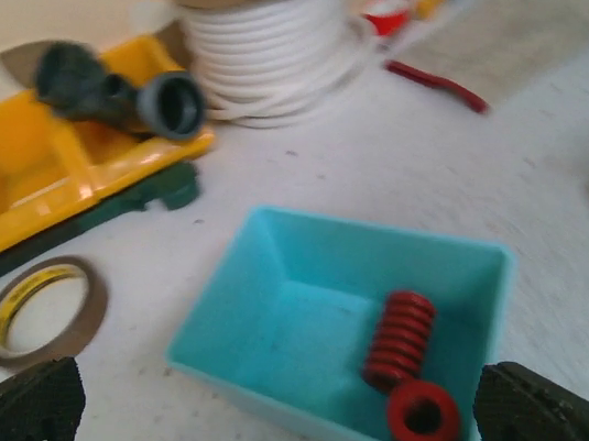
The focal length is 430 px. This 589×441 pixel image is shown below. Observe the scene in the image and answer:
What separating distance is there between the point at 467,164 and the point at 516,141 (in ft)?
0.147

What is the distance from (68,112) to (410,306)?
31.7cm

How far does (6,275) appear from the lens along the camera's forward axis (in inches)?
15.06

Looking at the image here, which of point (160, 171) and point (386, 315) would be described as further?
point (160, 171)

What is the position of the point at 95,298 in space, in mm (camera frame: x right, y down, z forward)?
(-150, 59, 315)

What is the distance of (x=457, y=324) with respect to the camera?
0.251 metres

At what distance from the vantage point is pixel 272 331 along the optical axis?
0.279 meters

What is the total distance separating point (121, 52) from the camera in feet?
1.543

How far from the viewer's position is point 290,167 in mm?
389

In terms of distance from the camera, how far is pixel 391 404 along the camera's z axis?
18.6 cm

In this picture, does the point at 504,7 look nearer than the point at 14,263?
No

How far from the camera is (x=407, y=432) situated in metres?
0.176

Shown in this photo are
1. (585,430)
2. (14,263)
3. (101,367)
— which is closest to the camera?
(585,430)

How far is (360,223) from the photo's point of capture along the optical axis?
9.12 inches

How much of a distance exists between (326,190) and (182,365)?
0.201 meters

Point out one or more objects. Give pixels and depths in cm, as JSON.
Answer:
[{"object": "big red spring", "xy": [400, 335], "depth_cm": 22.6}, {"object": "smaller spring", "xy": [424, 418], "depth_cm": 18.8}, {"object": "blue box", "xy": [252, 286], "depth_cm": 26.5}]

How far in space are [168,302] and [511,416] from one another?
0.901ft

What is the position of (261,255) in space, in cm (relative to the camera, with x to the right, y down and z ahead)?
(-2.1, 2.2, 27.0)
